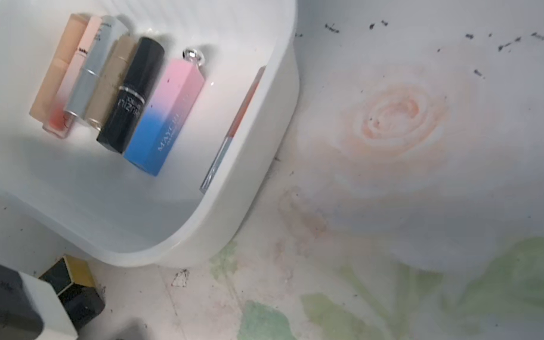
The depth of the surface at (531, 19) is 0.244 m.
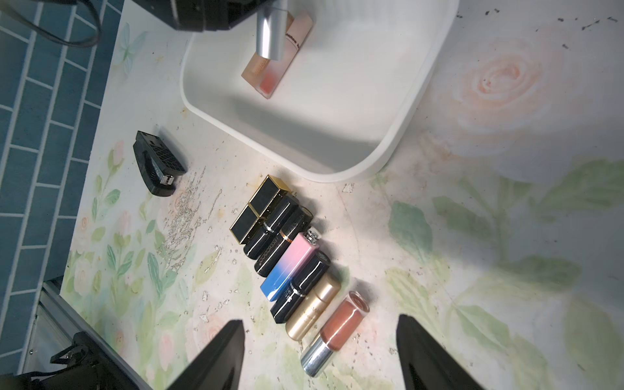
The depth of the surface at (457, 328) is 0.167 m.
